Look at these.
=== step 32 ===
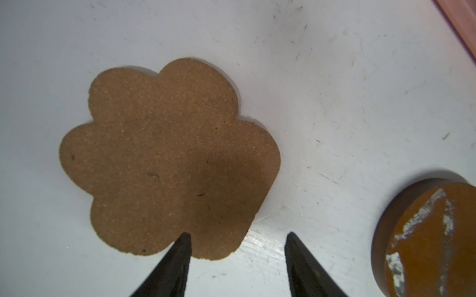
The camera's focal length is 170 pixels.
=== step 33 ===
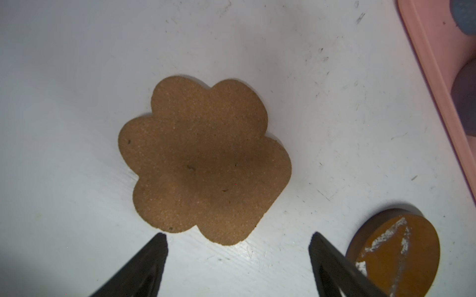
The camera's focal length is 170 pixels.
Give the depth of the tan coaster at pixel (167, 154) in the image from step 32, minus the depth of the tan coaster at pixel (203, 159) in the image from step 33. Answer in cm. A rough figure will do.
-2
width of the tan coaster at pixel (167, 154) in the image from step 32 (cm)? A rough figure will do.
11
